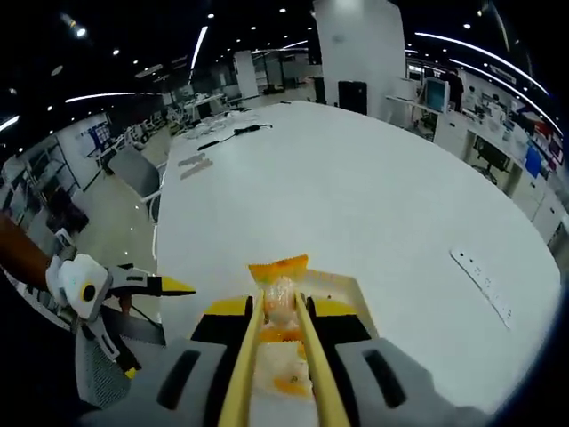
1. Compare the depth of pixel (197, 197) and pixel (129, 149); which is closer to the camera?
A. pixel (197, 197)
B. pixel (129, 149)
A.
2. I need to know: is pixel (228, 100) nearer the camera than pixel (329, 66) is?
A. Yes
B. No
B.
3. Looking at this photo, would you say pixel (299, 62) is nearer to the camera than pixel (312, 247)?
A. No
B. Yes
A.
